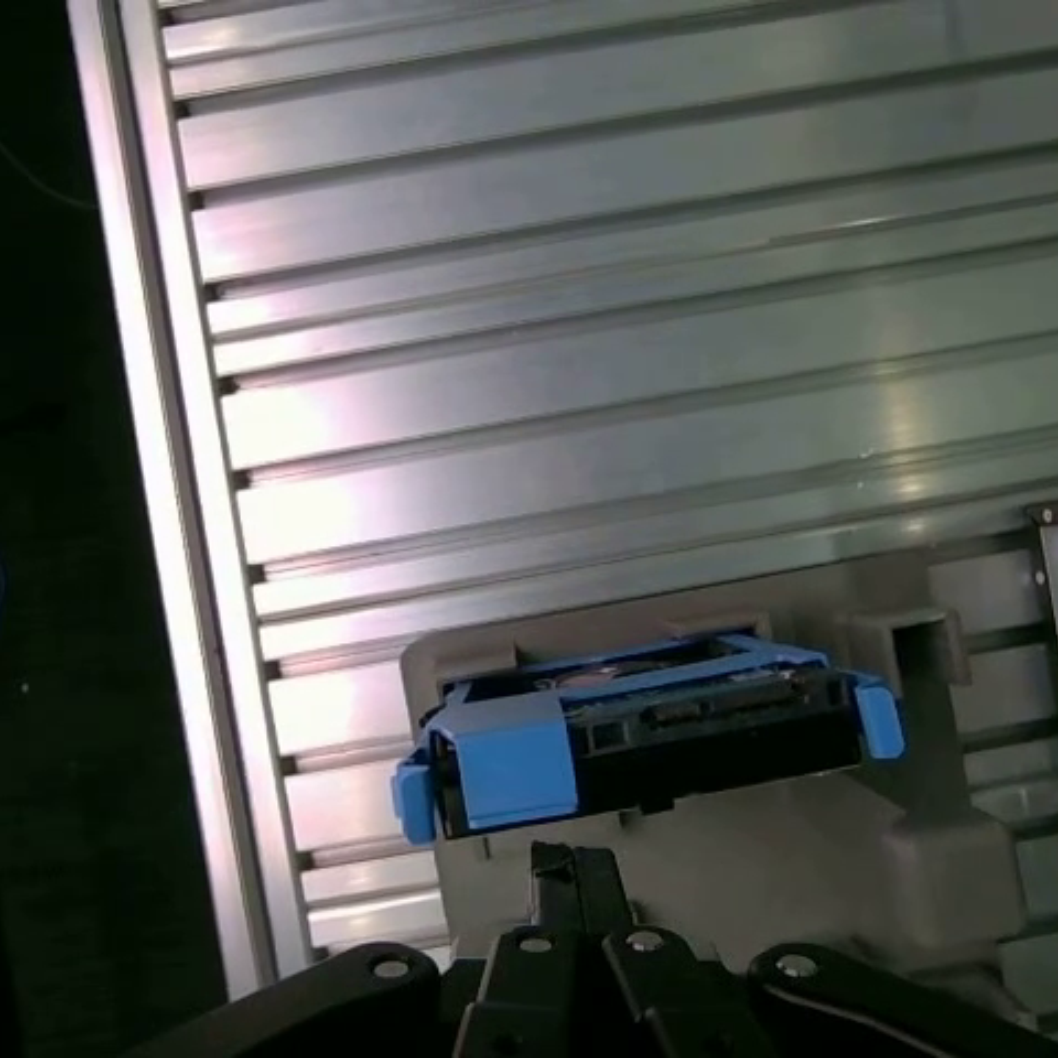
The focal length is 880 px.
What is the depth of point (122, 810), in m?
1.164
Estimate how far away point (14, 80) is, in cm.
121.1
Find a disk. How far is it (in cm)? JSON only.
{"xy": [646, 741], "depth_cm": 20.4}
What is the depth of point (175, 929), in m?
1.151
